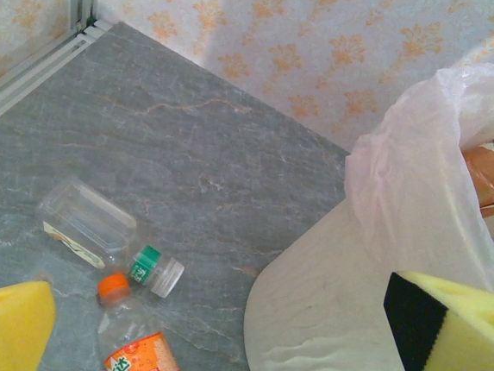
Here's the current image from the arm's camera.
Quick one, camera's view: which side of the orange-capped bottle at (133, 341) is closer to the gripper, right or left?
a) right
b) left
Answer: a
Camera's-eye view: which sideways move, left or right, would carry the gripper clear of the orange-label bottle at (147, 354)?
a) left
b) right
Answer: b
